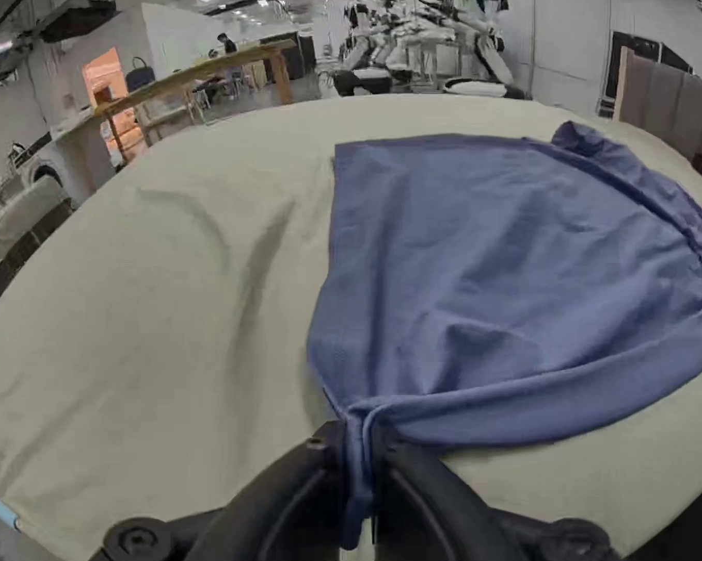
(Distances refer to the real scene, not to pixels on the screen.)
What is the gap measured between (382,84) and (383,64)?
3.766 ft

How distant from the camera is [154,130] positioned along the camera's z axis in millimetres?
2317

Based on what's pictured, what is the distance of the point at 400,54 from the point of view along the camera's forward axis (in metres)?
3.763

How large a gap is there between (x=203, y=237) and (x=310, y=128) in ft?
1.342

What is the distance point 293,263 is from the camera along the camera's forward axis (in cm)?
23.8

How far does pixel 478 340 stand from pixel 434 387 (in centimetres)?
3.9

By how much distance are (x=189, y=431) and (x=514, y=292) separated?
0.223 metres

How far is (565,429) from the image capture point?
0.361 ft

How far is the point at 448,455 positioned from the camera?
0.116 meters

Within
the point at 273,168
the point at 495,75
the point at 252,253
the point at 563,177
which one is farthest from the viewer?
the point at 495,75

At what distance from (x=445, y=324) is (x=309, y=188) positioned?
0.815 ft

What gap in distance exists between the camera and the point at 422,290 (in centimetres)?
18.2

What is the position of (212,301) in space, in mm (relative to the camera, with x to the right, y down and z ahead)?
(-109, 16, 215)

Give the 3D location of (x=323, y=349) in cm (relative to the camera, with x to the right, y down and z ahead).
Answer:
(-1.5, 3.8, 15.8)

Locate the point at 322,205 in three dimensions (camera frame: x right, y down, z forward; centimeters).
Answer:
(-3.0, -7.9, 30.3)

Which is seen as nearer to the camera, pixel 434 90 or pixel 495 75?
pixel 495 75

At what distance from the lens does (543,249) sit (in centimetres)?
20.1

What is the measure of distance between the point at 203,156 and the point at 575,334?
69.4 cm

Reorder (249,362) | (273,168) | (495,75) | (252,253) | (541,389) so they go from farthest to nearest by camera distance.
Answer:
1. (495,75)
2. (273,168)
3. (252,253)
4. (249,362)
5. (541,389)

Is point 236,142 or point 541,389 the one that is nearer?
point 541,389

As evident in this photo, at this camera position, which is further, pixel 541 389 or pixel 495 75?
pixel 495 75

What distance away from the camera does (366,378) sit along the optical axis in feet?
0.459

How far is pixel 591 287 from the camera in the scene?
0.555 ft
